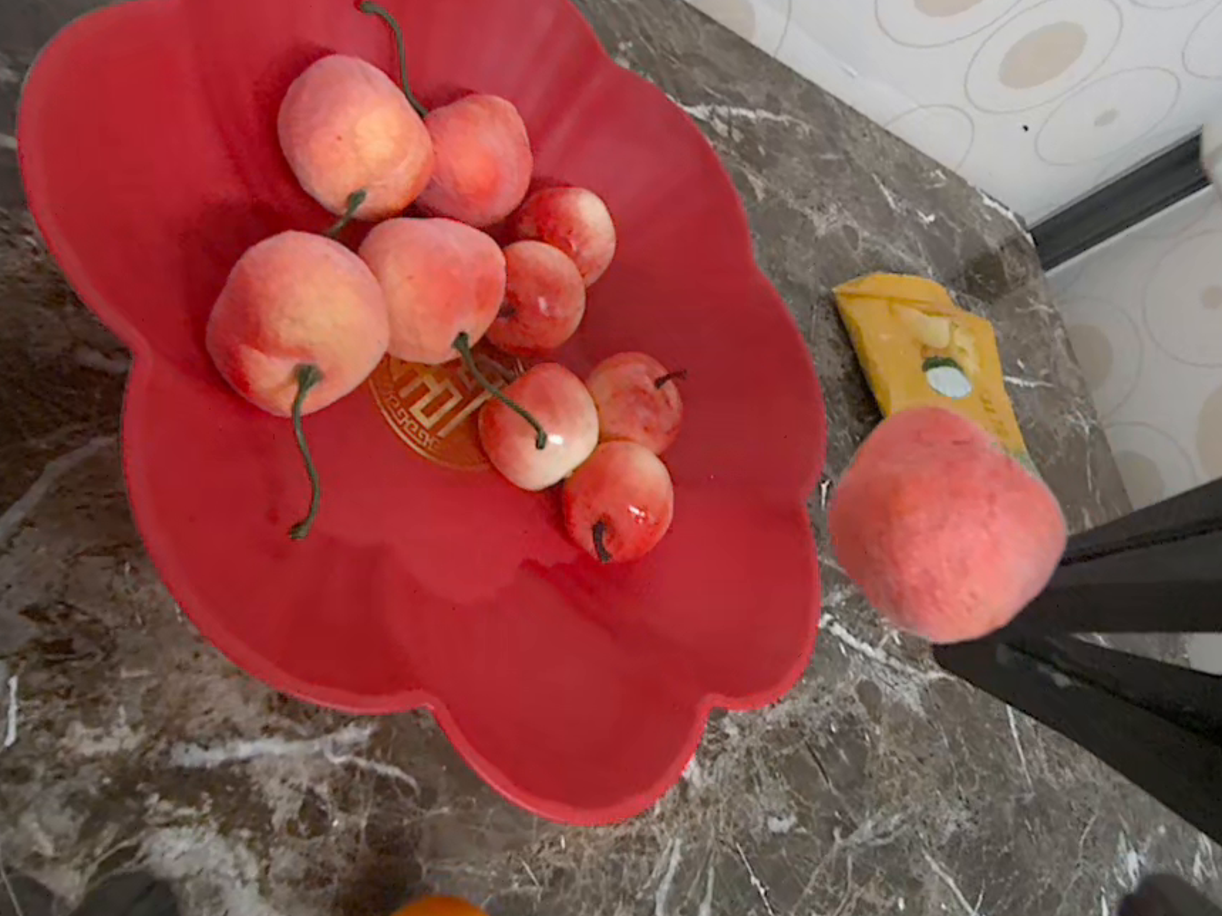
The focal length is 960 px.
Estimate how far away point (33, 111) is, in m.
0.186
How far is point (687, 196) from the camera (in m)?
0.364
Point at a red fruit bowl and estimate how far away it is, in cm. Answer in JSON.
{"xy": [575, 666], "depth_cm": 26.4}
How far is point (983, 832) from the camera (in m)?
0.413
